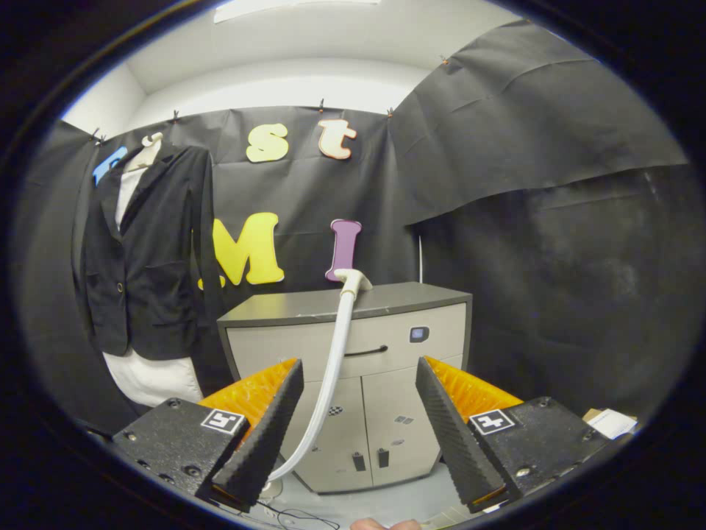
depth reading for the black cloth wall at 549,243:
45.6 centimetres
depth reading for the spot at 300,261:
96.7 centimetres
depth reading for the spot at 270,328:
39.8 centimetres
